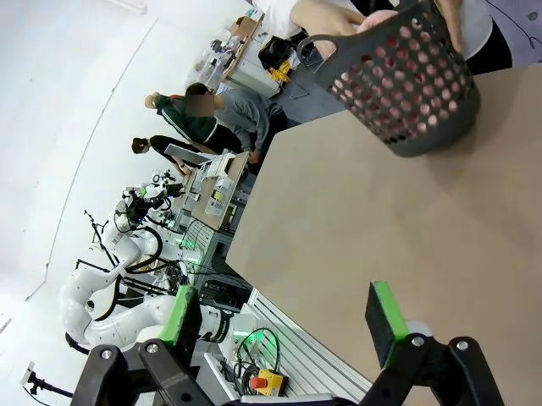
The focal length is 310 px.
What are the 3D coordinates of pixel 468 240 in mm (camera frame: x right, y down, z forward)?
(299, 49, 397)

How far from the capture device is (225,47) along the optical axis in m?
3.963

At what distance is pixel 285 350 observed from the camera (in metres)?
0.915

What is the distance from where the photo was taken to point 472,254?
0.382 metres

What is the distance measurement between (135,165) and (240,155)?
231.6 cm

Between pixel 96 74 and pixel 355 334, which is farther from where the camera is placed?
pixel 96 74

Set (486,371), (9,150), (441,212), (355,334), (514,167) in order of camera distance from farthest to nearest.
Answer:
(9,150)
(355,334)
(441,212)
(514,167)
(486,371)

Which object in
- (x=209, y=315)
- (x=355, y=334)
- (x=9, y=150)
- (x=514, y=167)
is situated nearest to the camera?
(x=514, y=167)

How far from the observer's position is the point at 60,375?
3.342 meters

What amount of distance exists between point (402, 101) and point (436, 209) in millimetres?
191

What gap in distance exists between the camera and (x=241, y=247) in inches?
46.00

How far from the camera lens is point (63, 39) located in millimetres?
3043

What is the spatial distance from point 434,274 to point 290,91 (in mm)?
3909

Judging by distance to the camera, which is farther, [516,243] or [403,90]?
[403,90]

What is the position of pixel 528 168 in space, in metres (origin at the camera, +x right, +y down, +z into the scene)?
(0.377, -0.059, 0.332)

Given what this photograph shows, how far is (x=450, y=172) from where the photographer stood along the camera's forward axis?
1.545 feet

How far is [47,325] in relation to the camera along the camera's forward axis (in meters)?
3.476

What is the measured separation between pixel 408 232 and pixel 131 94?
4.128m

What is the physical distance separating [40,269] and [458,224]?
4874 millimetres

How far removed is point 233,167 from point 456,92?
196.3 cm

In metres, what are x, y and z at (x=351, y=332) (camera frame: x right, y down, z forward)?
(0.151, 0.236, 0.537)

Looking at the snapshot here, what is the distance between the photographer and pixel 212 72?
3.925 metres

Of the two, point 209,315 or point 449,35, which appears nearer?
point 449,35
